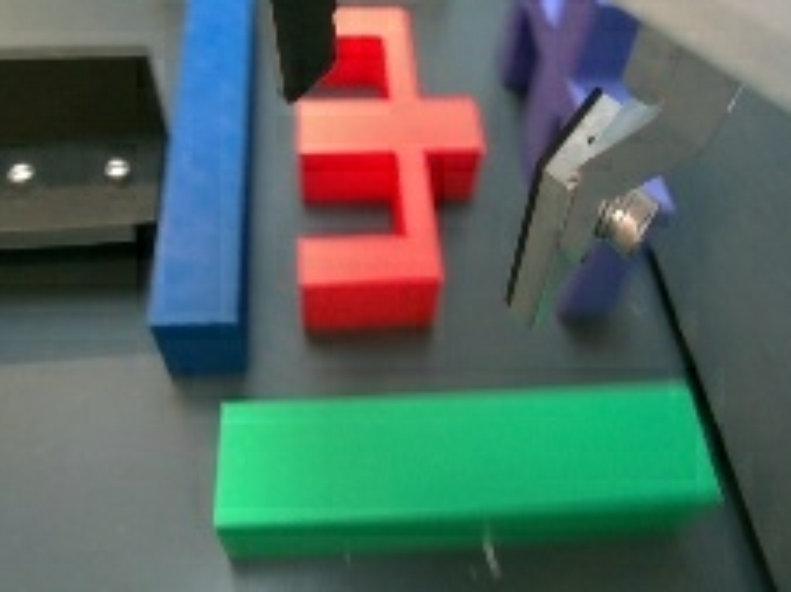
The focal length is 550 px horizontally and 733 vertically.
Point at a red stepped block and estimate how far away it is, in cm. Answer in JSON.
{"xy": [404, 148], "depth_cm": 29.4}
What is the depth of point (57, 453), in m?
0.242
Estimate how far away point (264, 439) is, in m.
0.214
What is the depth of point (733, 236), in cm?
27.6
